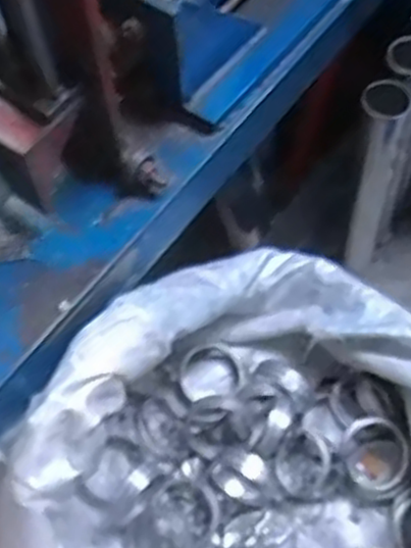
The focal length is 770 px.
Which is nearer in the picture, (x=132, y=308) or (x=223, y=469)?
(x=132, y=308)

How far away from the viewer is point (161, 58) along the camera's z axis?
1.917 feet

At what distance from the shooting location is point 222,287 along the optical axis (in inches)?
25.84

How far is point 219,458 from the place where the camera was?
669 millimetres

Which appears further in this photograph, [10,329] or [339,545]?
[339,545]

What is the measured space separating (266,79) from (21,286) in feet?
0.862

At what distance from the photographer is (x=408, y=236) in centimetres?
110.6

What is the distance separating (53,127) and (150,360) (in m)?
0.176

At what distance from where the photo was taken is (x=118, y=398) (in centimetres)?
53.1

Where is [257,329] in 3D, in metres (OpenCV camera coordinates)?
(0.049, 0.050, 0.711)

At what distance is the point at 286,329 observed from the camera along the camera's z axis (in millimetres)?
700

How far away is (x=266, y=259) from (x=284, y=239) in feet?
1.016

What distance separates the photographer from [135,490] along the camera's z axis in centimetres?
62.7

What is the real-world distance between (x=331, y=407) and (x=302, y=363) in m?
0.051

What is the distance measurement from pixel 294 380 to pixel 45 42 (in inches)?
13.65

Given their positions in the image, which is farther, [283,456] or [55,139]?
[283,456]

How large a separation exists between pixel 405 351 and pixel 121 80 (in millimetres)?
323

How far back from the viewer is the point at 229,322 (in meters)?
0.725

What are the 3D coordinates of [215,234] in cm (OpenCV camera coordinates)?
(1.4, -5.2, 100.7)

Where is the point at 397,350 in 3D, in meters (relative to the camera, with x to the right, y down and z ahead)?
(0.164, 0.065, 0.653)

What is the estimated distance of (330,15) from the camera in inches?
26.87
